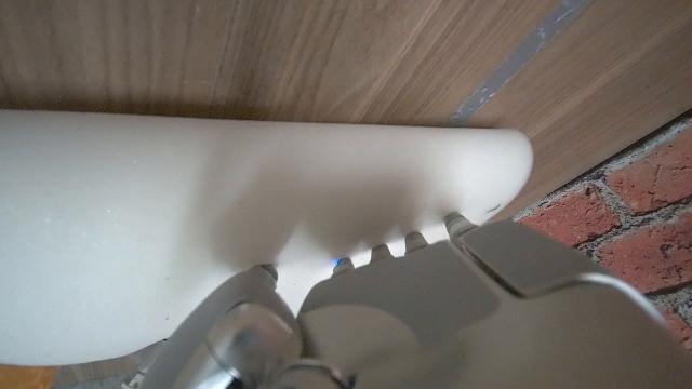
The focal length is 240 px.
(1) Let me check the distance from the spot at pixel (420, 85) to the spot at pixel (402, 47). I need it in centimeters. Round it. Number only.
Solution: 2
(2) Range to the spot at pixel (402, 47)? I need it in centimeters. Round it. Number only.
Solution: 9
(3) What's the camera depth reading for the spot at pixel (420, 85)? I need it in centimeters. Round it. Number only.
Solution: 11
